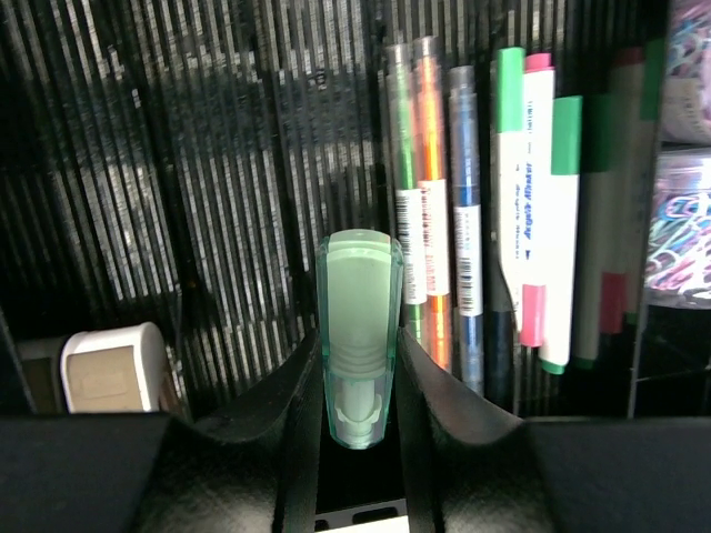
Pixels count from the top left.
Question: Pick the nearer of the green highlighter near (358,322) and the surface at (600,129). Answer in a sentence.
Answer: In this photo, of the green highlighter near (358,322) and the surface at (600,129), the one closer to the camera is the green highlighter near (358,322).

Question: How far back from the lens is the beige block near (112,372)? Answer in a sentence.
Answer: The beige block near (112,372) sits 0.15 metres from the camera.

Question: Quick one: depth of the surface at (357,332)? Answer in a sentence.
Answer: From where the picture was taken, the surface at (357,332) is about 0.14 metres away.

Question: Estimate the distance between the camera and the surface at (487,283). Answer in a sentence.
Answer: From the lens, the surface at (487,283) is about 0.19 metres away.

